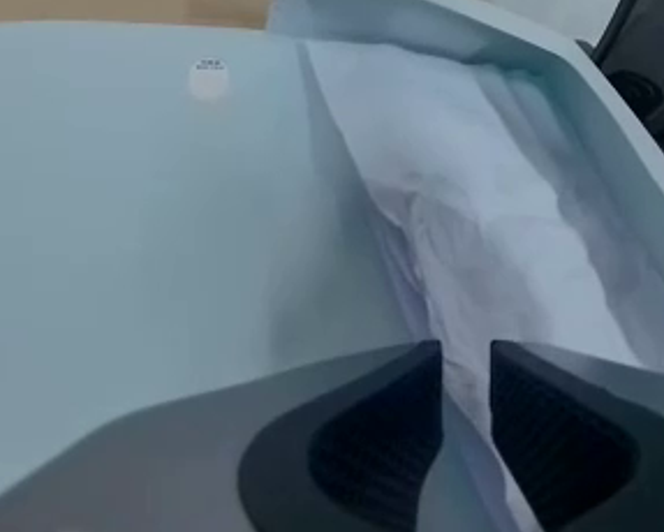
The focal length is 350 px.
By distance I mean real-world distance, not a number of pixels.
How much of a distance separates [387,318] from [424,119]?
0.102 meters

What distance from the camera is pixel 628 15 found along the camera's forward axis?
0.381 meters

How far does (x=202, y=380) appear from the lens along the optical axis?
0.402 feet

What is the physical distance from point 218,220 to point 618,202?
0.710 feet

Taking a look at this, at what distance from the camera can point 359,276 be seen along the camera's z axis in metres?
0.143

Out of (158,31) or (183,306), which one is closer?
(183,306)

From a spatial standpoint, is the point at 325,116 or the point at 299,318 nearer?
the point at 299,318

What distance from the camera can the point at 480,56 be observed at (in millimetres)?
183

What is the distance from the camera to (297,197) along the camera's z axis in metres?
0.149

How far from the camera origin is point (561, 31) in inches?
34.31

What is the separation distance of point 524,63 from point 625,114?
81 millimetres

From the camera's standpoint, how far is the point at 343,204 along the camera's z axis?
0.151 m

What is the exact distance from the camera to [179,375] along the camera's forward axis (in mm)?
122

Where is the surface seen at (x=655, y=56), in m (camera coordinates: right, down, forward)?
(0.602, -0.390, 0.388)

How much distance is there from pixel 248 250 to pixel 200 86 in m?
0.084

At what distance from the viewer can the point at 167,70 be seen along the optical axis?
0.513 ft

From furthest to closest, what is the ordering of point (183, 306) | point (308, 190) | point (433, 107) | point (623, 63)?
point (623, 63), point (433, 107), point (308, 190), point (183, 306)

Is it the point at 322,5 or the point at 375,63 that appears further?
the point at 375,63

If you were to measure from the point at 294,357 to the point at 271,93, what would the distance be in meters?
0.119

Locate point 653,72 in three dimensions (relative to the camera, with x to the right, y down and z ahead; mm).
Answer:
(617, -368, 414)

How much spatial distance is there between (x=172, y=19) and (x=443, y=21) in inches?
6.16

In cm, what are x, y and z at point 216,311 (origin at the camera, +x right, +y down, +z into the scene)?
(-4.0, 1.6, 13.1)

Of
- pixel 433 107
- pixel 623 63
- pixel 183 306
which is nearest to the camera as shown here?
pixel 183 306
